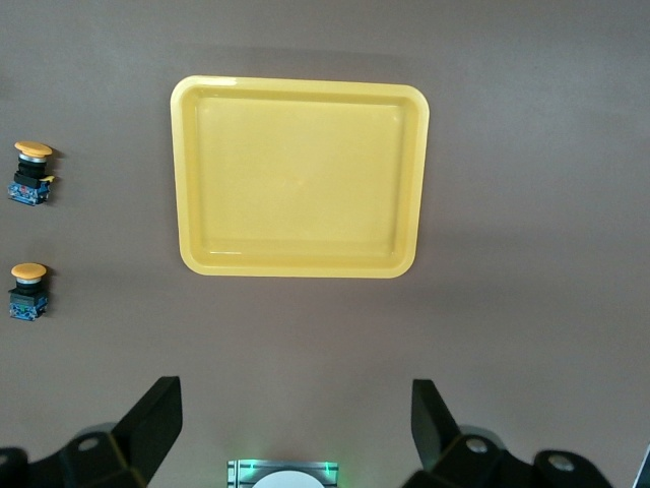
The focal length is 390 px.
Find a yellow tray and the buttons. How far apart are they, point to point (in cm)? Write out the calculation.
Yellow tray: pixel (301, 179), depth ≈ 55.4 cm
Buttons: pixel (27, 289), depth ≈ 55.2 cm
Difference across the image ≈ 41.8 cm
Depth difference = 55.4 − 55.2 = 0.2 cm
Distance = √(difference across the image² + depth difference²) = √(41.8² + 0.2²) = 41.8 cm
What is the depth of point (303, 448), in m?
0.685
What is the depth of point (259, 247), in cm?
57.9
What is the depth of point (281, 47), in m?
0.507
